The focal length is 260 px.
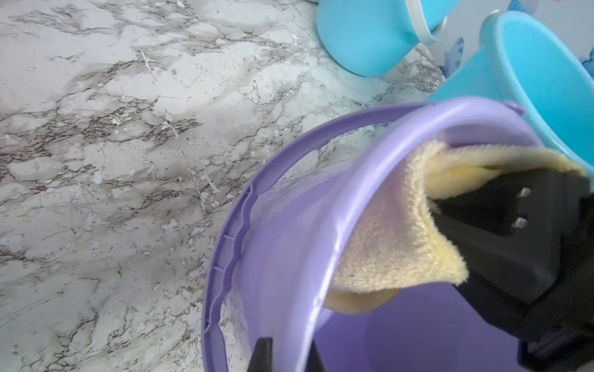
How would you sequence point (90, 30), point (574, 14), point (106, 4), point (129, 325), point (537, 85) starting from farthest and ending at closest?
point (574, 14)
point (537, 85)
point (106, 4)
point (90, 30)
point (129, 325)

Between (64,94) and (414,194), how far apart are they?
1.145ft

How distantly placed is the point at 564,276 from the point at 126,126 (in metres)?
0.354

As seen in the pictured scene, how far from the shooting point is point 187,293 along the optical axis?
0.247m

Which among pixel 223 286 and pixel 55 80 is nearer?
pixel 223 286

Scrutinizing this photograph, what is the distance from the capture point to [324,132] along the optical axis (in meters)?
0.164

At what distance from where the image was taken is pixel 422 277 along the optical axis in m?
0.111

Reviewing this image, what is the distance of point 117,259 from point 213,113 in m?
0.192

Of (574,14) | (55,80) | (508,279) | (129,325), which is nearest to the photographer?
(508,279)

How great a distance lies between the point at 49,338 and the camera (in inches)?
7.59

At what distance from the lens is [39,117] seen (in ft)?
0.813

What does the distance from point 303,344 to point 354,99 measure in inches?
17.09

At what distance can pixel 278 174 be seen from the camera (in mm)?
159

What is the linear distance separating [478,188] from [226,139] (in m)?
0.266

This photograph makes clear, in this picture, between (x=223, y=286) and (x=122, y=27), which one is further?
(x=122, y=27)

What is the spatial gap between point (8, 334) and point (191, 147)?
0.220 metres

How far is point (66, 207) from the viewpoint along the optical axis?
230 millimetres

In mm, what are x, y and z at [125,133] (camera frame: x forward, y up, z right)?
(277, 54, -190)

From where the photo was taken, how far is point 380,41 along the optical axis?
1.361 ft

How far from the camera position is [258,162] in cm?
33.3

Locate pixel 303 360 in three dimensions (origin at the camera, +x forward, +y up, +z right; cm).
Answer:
(7.1, -4.6, 0.2)

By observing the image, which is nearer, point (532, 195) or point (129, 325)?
point (532, 195)

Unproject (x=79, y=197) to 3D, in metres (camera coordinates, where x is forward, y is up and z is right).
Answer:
(0.237, -0.010, -0.212)
